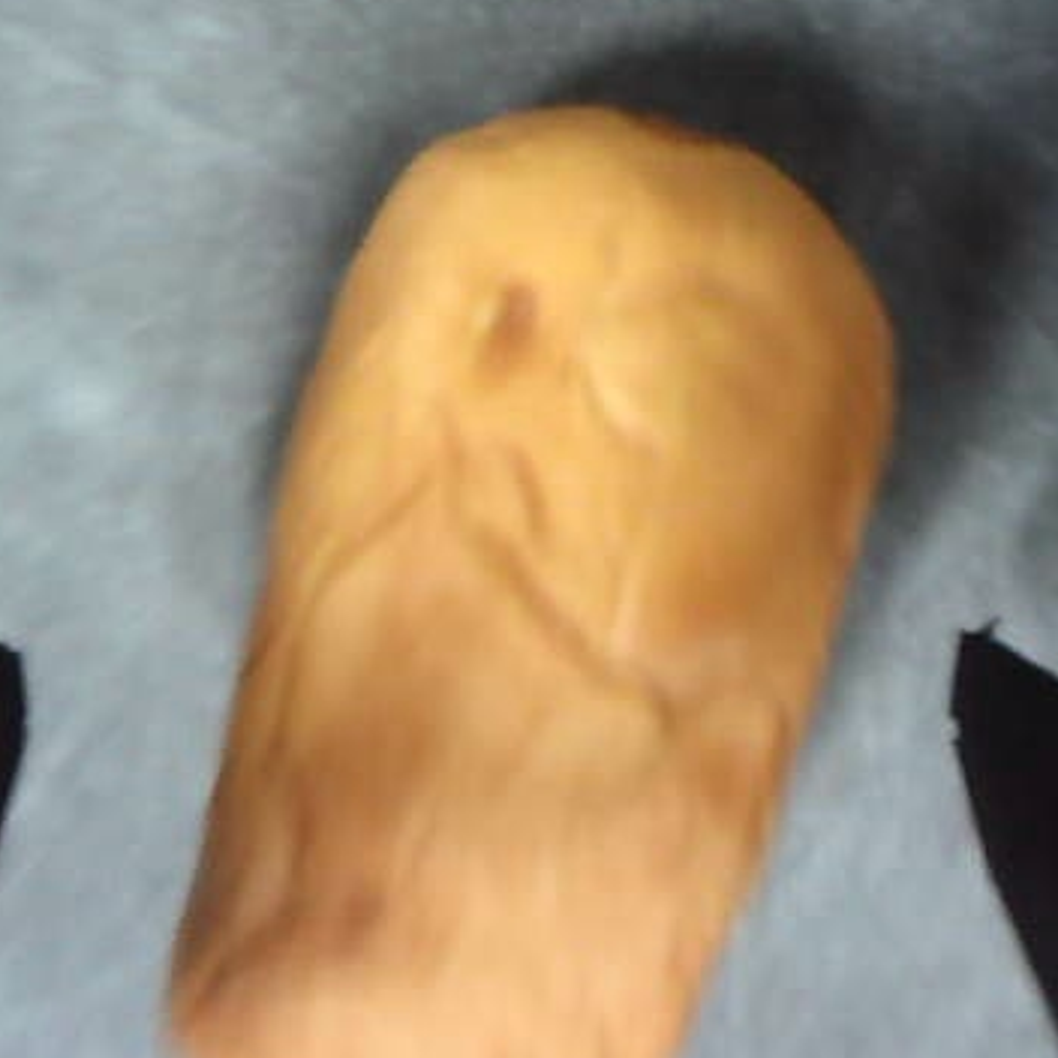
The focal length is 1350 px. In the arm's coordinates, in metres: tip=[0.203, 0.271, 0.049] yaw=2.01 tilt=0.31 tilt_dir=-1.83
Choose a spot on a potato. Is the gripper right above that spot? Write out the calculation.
Potato: pixel (551, 635)
Going straight down, the gripper lands at: (494, 685)
Offset right in the image ~ 0.009 m
Offset up in the image ~ 0.015 m
Image right, in the arm's axes = (cos(yaw), sin(yaw)) = (cos(2.01), sin(2.01)) = (-0.425, 0.905)
Image up, in the arm's axes = (-sin(yaw), cos(yaw)) = (-0.905, -0.425)
Move = offset right * image right + offset up * image up = 0.009 * (-0.425, 0.905) + 0.015 * (-0.905, -0.425) = (-0.017, 0.002) m
New position = tip + move = (0.203, 0.271) + (-0.017, 0.002) = (0.186, 0.273) m
Distance to move = sqrt((-0.017)**2 + 0.002**2) = 0.017 m
Lined up (within 0.02 m)? 0.017 < 0.02, so yes
